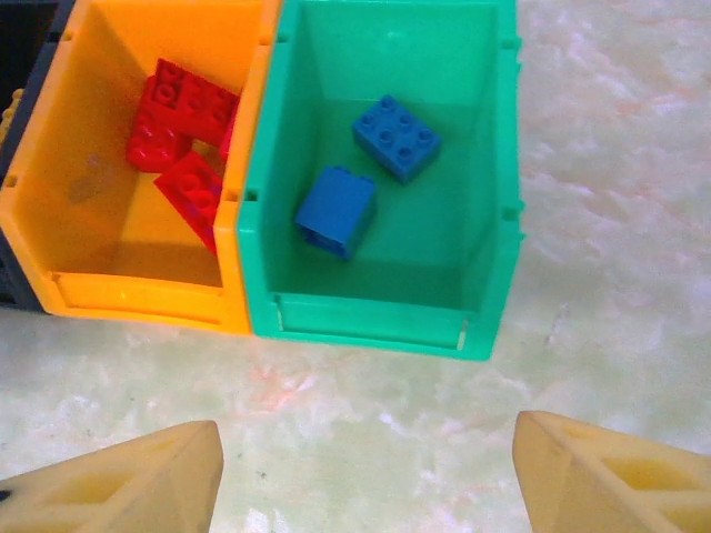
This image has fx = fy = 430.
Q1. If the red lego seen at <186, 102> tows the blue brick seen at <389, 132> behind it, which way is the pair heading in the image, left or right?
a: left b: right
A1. a: left

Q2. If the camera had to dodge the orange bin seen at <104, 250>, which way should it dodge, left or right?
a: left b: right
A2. b: right

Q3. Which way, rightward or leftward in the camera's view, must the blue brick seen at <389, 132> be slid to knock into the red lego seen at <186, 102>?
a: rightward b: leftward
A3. b: leftward

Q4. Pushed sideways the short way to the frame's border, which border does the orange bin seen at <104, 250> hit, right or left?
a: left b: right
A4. a: left

